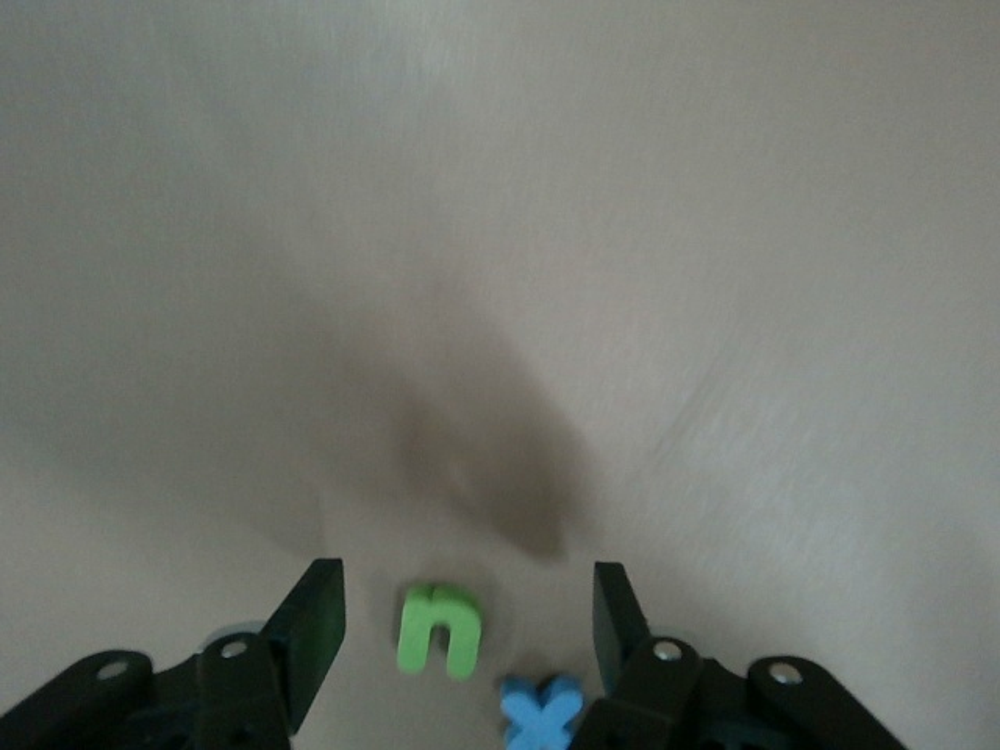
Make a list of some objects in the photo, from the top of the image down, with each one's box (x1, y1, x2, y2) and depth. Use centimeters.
- green letter n: [397, 584, 481, 680]; 17.2 cm
- blue letter x: [502, 677, 583, 750]; 17.9 cm

